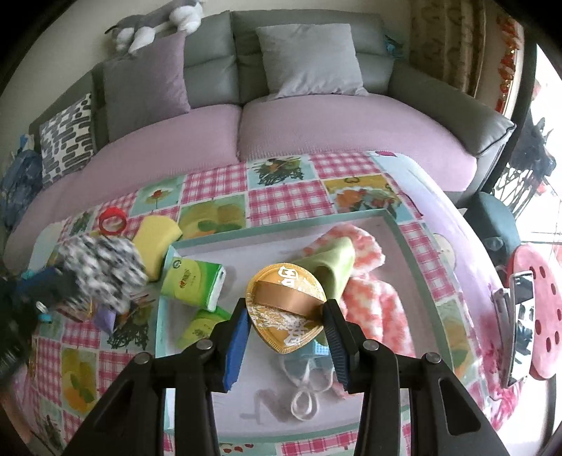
the surface at (462, 196) camera distance	62.6cm.
depth diff the surface at (333, 122) - the surface at (257, 283)	38.4cm.
the surface at (446, 161) depth value	48.6cm.
the surface at (432, 132) depth from viewpoint	50.0cm.
true distance the surface at (196, 121) to the surface at (432, 132)	78.4cm.
